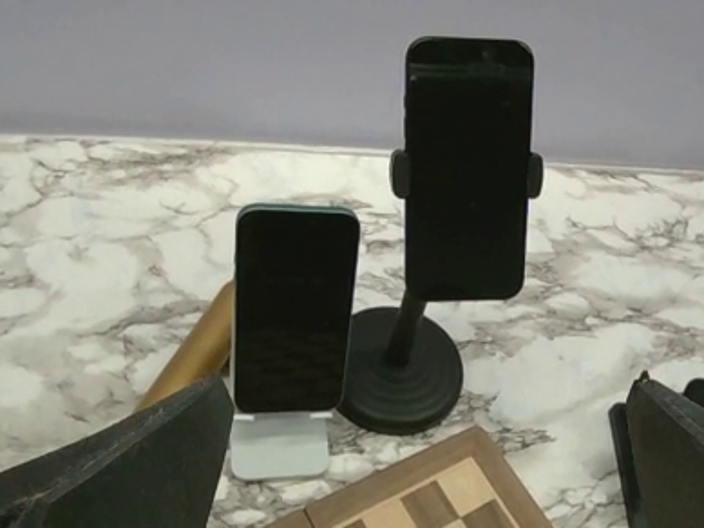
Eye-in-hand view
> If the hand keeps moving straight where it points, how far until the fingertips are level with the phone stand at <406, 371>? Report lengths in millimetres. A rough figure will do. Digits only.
232
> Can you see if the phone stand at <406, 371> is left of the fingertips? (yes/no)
yes
